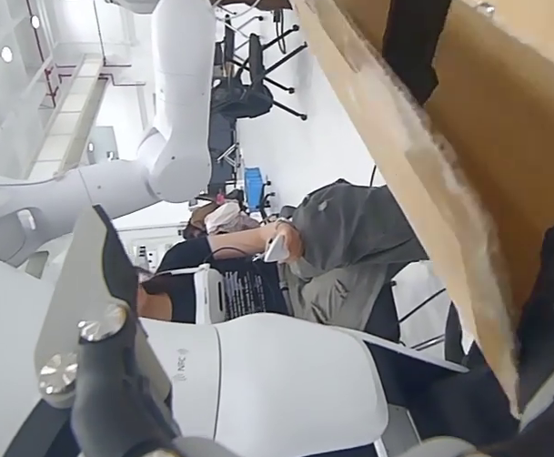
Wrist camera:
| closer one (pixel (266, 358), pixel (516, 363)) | pixel (516, 363) |
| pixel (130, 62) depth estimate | 584.0 centimeters |
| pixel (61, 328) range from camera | 9.4 centimeters |
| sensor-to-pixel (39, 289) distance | 49.5 centimeters |
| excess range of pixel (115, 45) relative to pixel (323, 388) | 527.3 centimeters |
